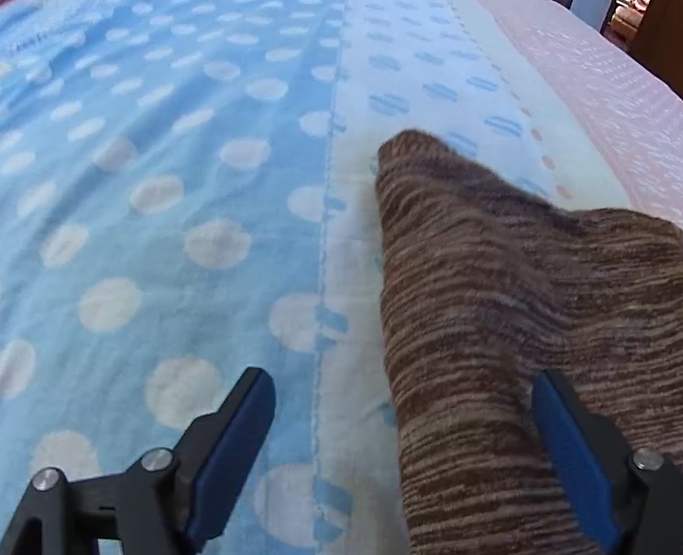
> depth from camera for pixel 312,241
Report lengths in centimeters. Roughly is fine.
Roughly 19cm.
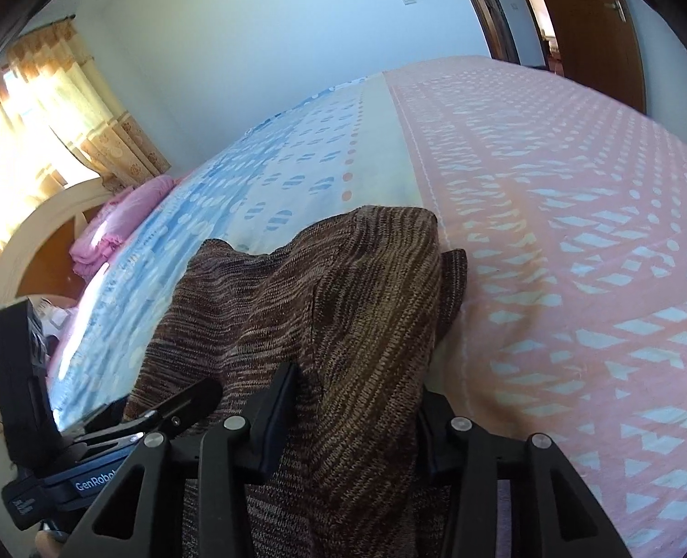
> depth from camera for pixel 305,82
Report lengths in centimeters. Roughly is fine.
Roughly 168cm.
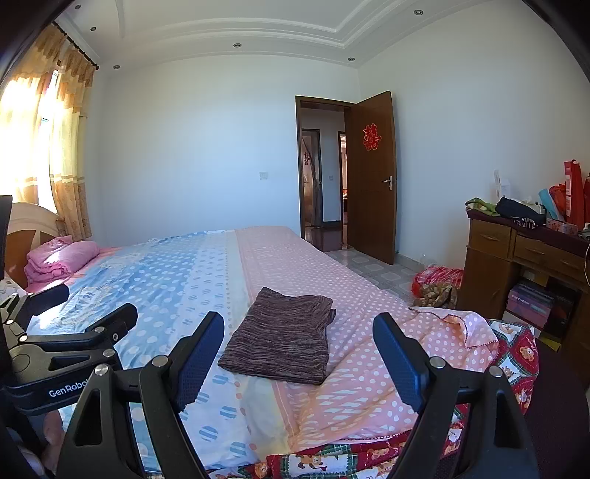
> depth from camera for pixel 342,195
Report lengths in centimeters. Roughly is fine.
Roughly 473cm.
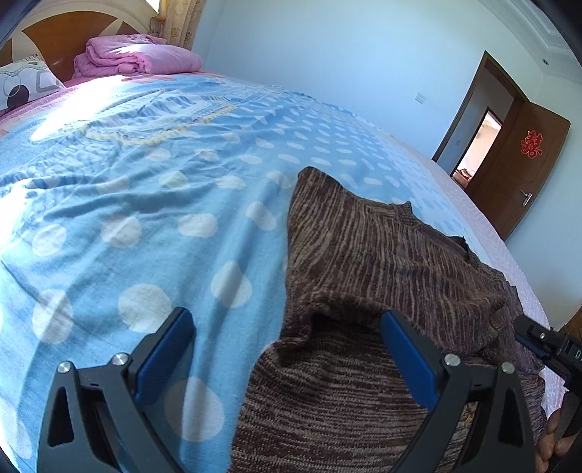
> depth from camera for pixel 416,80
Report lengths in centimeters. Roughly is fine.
Roughly 160cm.
